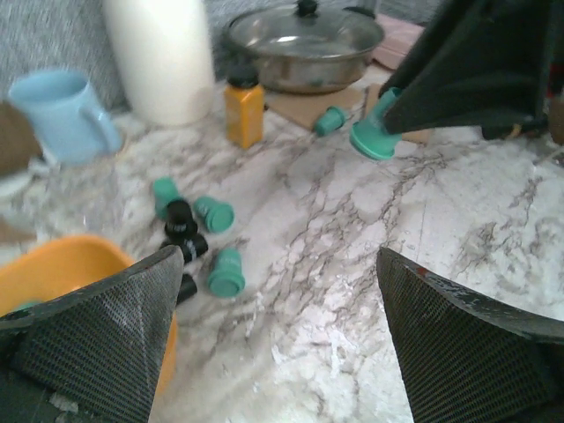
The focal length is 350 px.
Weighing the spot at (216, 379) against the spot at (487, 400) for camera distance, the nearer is the spot at (487, 400).
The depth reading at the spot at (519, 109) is 185 mm.
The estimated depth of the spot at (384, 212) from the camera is 429 mm.
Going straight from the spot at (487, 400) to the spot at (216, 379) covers 259 mm.
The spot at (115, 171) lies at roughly 452 mm from the camera.
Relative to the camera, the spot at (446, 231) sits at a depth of 415 mm.
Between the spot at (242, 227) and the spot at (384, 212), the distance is 176 mm.
